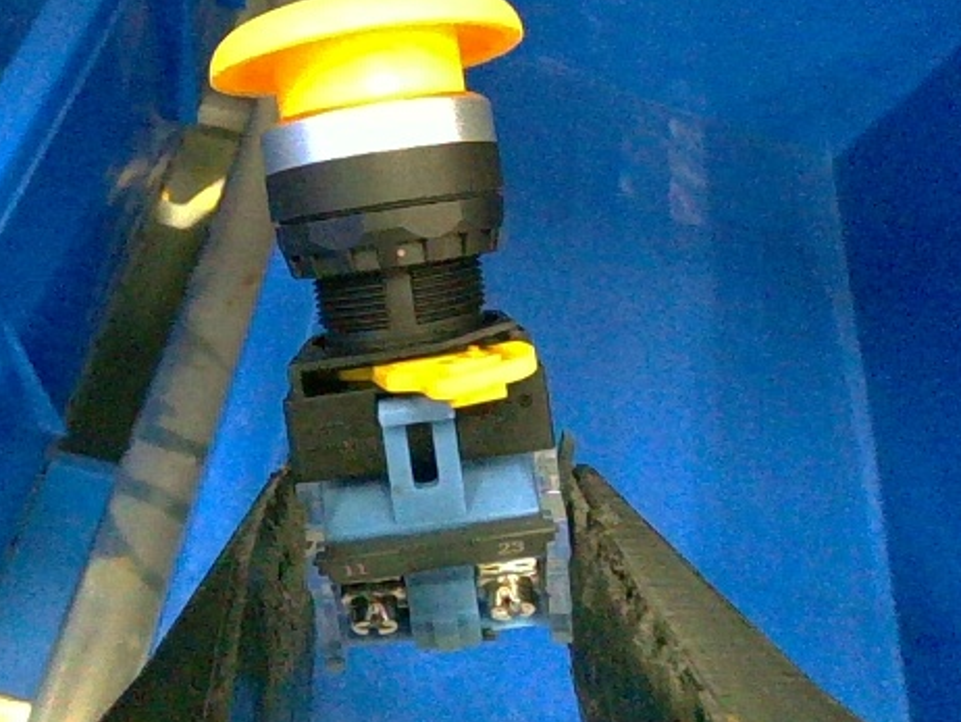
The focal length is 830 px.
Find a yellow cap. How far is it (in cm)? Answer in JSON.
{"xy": [392, 40], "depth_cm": 8.8}
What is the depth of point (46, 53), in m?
0.277
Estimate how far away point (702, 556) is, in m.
0.401
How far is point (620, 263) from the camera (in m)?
0.491
